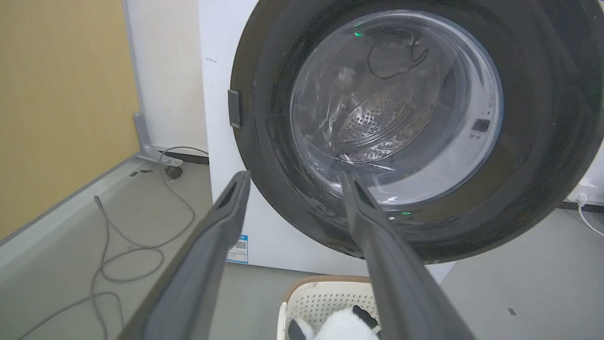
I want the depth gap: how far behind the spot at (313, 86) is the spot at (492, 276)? ~11.4 in
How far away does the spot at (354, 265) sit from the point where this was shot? ~23.8 in
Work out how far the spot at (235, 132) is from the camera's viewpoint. ~16.3 in
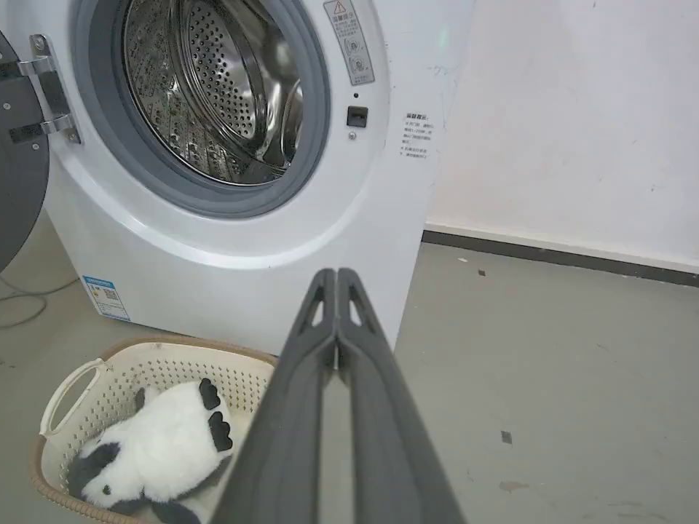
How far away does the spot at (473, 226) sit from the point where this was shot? ~40.2 in
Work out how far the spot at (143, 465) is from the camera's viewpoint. ~17.2 in
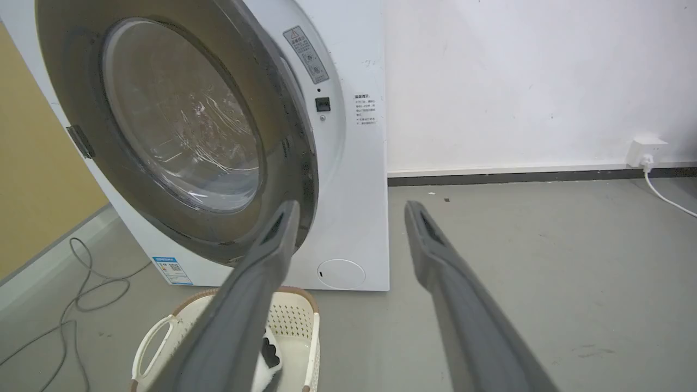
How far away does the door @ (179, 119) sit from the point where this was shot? ~19.8 in
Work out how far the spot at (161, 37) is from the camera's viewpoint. ~15.6 in
